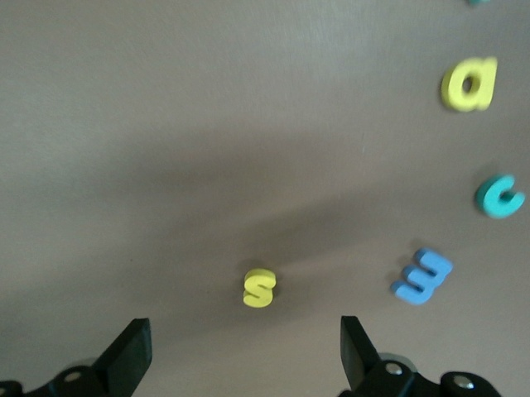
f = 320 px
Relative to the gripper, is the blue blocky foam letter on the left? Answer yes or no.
no
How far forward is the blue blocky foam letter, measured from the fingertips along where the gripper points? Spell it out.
five centimetres
